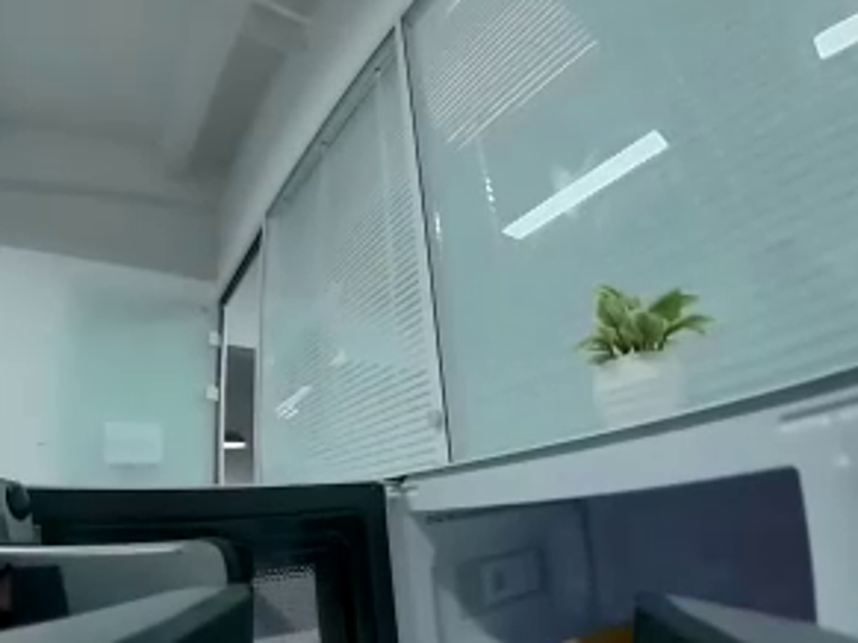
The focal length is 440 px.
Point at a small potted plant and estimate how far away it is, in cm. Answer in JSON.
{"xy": [638, 376], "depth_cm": 24.5}
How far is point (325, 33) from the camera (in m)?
1.616
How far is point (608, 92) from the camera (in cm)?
56.6
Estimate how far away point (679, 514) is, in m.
0.420
